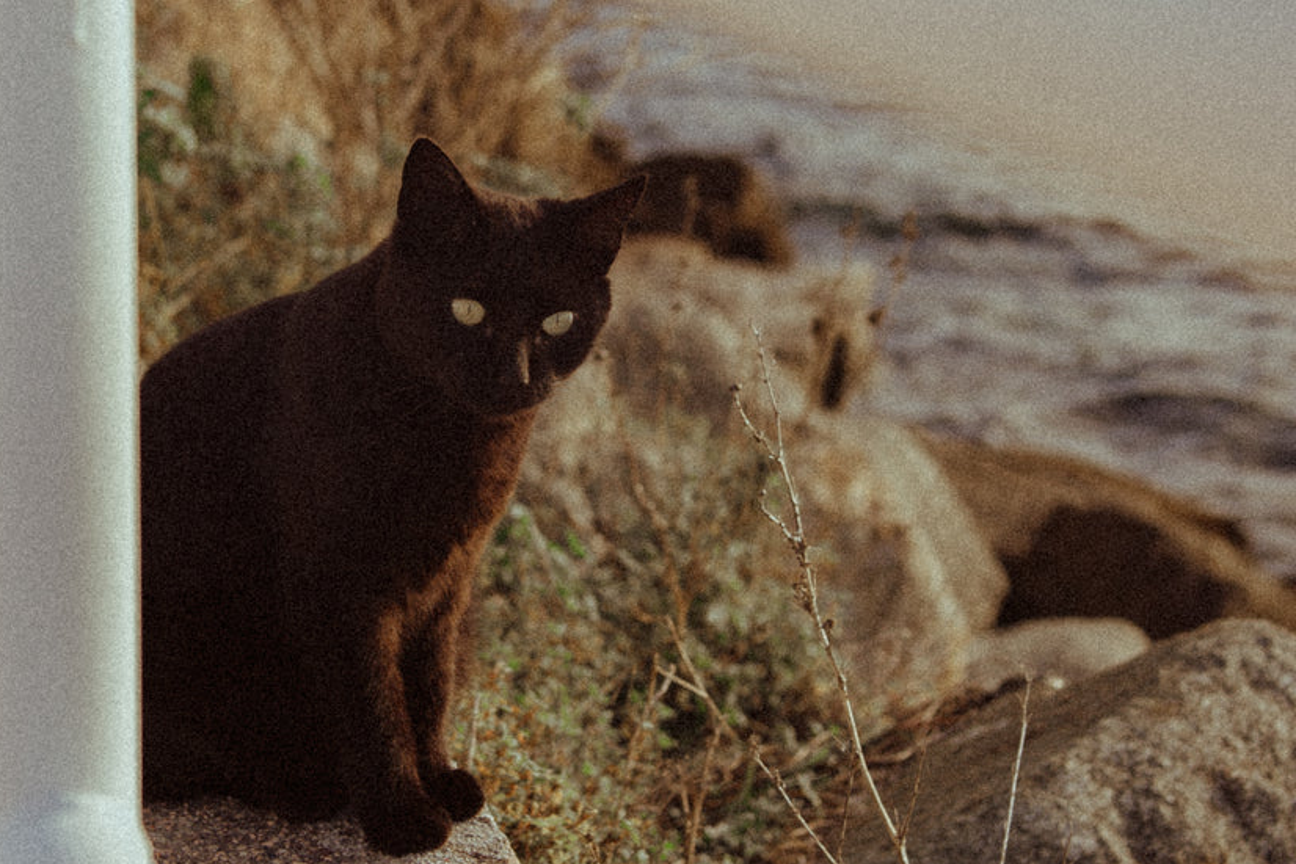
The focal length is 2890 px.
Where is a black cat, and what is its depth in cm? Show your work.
Position in the image: (353, 500)
Edge pixels: (226, 791), (480, 190)
Apparent size = √((480 − 226)² + (791 − 190)²) = 652 px
Actual size ≈ 36.5 cm
Depth = focal length × actual size ÷ apparent size = 2890 × 36.5 ÷ 652 = 161.8 cm
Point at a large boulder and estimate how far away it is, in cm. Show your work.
Position in the image: (833, 457)
Edge pixels: (612, 315), (975, 640)
Apparent size = √((975 − 612)² + (640 − 315)²) = 487 px
Actual size ≈ 44.7 cm
Depth = focal length × actual size ÷ apparent size = 2890 × 44.7 ÷ 487 = 265.3 cm
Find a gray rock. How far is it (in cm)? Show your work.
Position in the image: (1052, 651)
Edge pixels: (965, 670), (1146, 635)
Apparent size = √((1146 − 965)² + (670 − 635)²) = 184 px
Actual size ≈ 17.3 cm
Depth = focal length × actual size ÷ apparent size = 2890 × 17.3 ÷ 184 = 271.7 cm
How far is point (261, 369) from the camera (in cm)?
166.9
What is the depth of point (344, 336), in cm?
162.1
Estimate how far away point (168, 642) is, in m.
1.657
